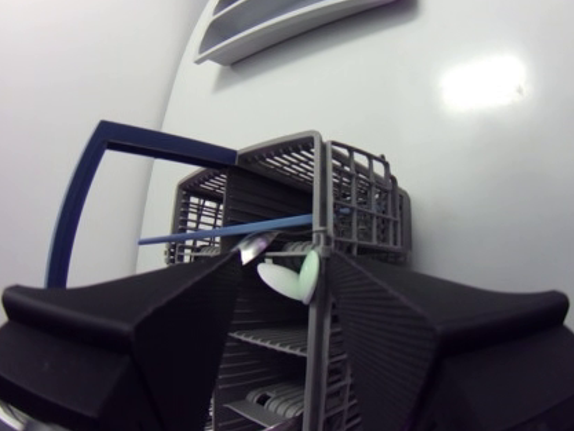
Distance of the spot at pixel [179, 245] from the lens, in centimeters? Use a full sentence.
The distance from the camera to the spot at pixel [179, 245] is 23.9 cm.
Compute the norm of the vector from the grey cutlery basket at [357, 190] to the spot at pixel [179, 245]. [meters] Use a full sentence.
distance from the grey cutlery basket at [357, 190] to the spot at pixel [179, 245] is roughly 0.150 m
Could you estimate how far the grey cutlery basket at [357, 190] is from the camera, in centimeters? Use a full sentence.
The grey cutlery basket at [357, 190] is at a depth of 16.3 cm.
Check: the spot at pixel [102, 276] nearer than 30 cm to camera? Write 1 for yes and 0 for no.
0
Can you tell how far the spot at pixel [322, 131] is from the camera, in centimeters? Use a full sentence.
The spot at pixel [322, 131] has a depth from the camera of 30.4 cm.
